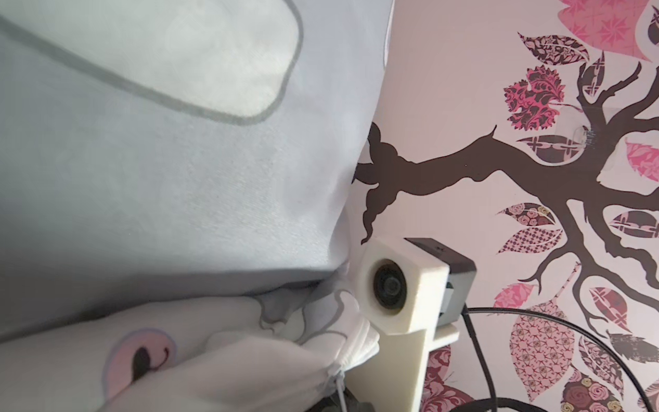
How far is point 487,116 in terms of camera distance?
537mm

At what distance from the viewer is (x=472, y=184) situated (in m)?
0.552

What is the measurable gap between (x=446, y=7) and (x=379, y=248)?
535 mm

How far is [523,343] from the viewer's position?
0.540 meters

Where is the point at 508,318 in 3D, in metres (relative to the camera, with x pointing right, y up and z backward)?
(0.292, -0.172, -0.546)

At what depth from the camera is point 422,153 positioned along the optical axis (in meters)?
0.583

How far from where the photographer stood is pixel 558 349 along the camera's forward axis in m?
0.516

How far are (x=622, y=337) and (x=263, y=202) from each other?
23.64 inches

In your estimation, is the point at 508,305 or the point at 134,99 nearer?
the point at 134,99

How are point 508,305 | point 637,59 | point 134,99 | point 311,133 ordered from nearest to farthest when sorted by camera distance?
1. point 134,99
2. point 311,133
3. point 637,59
4. point 508,305

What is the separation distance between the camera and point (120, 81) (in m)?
0.075

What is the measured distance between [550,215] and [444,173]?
0.536 ft

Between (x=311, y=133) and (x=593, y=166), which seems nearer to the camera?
(x=311, y=133)

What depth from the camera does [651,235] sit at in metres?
0.456

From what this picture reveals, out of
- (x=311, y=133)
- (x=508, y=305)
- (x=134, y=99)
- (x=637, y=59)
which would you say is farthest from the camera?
(x=508, y=305)

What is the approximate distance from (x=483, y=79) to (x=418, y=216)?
0.717 feet

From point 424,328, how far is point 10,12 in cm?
14.3

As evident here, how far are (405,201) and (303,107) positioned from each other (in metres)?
0.510

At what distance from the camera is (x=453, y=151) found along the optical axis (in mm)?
562

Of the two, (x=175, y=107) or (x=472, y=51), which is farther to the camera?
(x=472, y=51)

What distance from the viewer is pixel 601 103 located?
1.555 ft

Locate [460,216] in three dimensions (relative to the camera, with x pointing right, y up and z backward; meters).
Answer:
(0.214, -0.017, -0.564)

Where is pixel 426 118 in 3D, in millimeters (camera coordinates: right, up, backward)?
(160, 130, -578)
